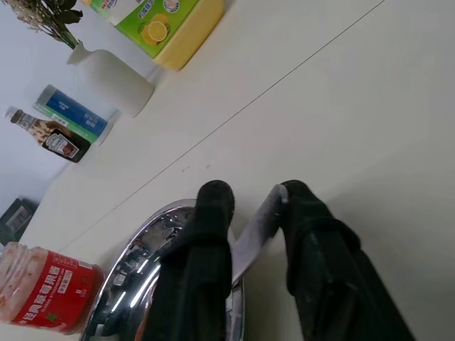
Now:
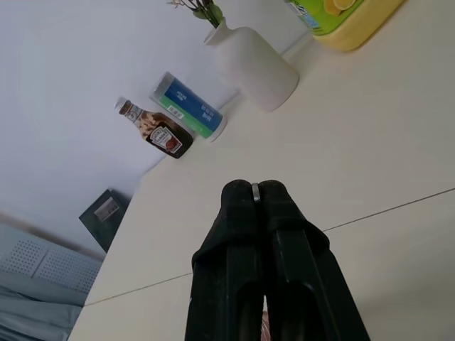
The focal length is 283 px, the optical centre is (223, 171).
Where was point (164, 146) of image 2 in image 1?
[61, 152]
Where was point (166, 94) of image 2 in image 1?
[47, 104]
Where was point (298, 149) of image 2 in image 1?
[135, 145]
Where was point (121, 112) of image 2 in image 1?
[12, 121]
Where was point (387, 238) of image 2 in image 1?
[145, 197]
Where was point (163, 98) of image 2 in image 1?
[46, 108]
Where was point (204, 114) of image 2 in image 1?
[87, 121]
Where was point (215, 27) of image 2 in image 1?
[73, 49]
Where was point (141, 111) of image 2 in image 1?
[33, 119]
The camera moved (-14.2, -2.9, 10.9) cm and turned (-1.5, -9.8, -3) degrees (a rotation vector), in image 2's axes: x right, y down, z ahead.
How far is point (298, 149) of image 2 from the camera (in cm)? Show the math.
Same point in image 1: (135, 145)
Lens distortion: small
With the camera's turn undone = (135, 145) rotated by (1.5, 9.8, 3) degrees = (187, 135)
Disparity in x = 187 - 298 = -111 px
Pixels from centre = 187 - 223 = -36 px
Depth = (focal length × move right - pixels from centre × move ahead) / disparity = (283 × (-14.2) - (-36) × 10.9) / (-111) = (-4018.6 - (-392.4)) / (-111) = -3626.2 / (-111) = 32.7 cm
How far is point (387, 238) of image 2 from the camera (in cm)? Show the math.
Same point in image 1: (145, 197)
Lens distortion: small
With the camera's turn undone = (145, 197) rotated by (1.5, 9.8, 3) degrees = (194, 186)
Disparity in x = 194 - 387 = -193 px
Pixels from centre = 194 - 223 = -29 px
Depth = (focal length × move right - pixels from centre × move ahead) / disparity = (283 × (-14.2) - (-29) × 10.9) / (-193) = (-4018.6 - (-316.1)) / (-193) = -3702.5 / (-193) = 19.2 cm
